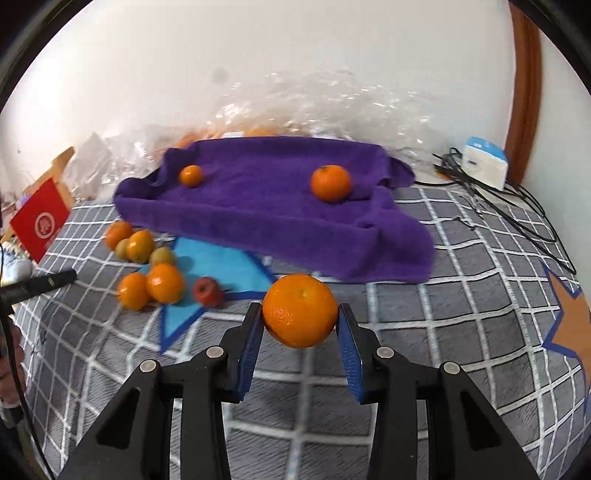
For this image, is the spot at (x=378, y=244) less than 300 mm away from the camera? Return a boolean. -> true
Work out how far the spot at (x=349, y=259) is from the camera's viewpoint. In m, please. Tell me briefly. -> In camera coordinates, the spot at (x=349, y=259) has a depth of 0.163 m.
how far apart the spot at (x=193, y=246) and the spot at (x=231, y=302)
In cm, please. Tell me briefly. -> The distance from the spot at (x=193, y=246) to the spot at (x=231, y=302) is 8.3 cm.
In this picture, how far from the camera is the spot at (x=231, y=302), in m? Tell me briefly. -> In this image, the depth of the spot at (x=231, y=302) is roughly 0.164 m.
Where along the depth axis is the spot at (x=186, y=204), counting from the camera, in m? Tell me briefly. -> Measured from the camera, the spot at (x=186, y=204) is 0.197 m away.
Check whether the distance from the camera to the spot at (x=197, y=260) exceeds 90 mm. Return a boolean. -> true
